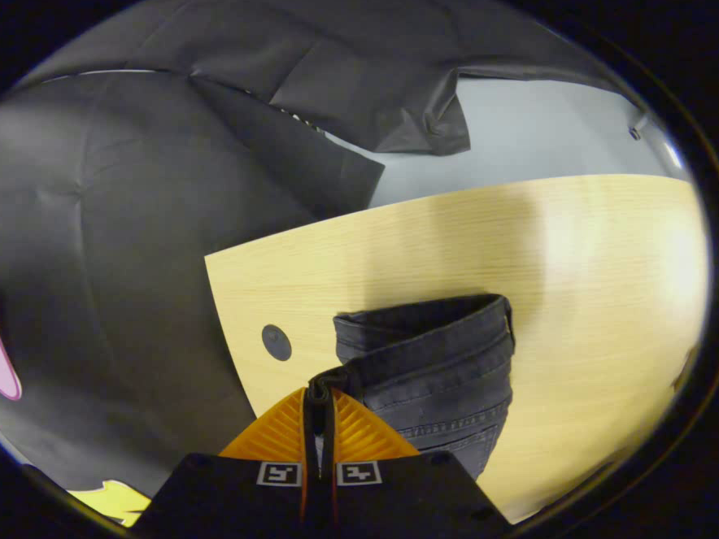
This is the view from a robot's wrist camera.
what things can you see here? wooden table, folded dark denim, black sheeting, orange and black gripper
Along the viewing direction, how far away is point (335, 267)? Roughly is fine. 24 cm
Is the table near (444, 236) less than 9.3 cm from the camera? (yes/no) no
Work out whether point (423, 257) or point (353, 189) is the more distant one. point (353, 189)
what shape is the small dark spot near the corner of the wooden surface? round
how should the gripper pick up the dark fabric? pinch a fold and lift gently
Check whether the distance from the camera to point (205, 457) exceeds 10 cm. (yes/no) no
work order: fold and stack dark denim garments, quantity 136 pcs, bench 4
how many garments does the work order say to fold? the work order says to fold 136 pcs.
